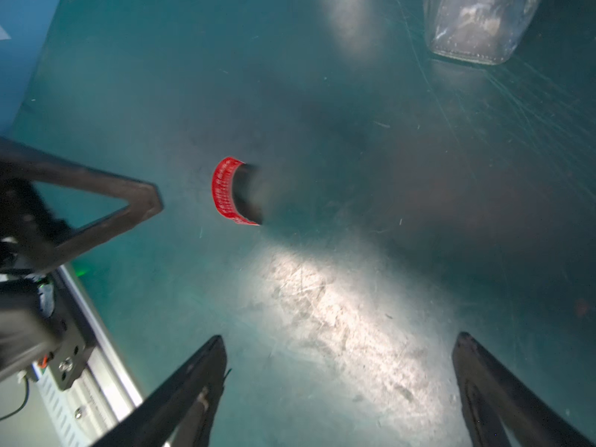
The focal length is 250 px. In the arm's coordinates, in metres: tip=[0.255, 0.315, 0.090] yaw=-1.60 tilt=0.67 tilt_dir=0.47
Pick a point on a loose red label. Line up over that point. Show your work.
Loose red label: pixel (229, 191)
Going straight down, the gripper lands at: (377, 302)
Gap right in the picture ≈ -0.125 m
Gap up in the picture ≈ 0.076 m
Picture right, in the arm's axes = (cos(yaw), sin(yaw)) = (cos(-1.60), sin(-1.60)) = (-0.029, -1.000)
Picture up, in the arm's axes = (-sin(yaw), cos(yaw)) = (1.000, -0.029)
Move = gap right · picture right + gap up · picture up = -0.125 · (-0.029, -1.000) + 0.076 · (1.000, -0.029) = (0.080, 0.123) m
Goal = tip + move = (0.255, 0.315) + (0.080, 0.123) = (0.335, 0.438) m
Length of the move = √(0.080² + 0.123²) = 0.147 m
Lined up already (within 0.02 m)? 0.147 ≥ 0.02, so no
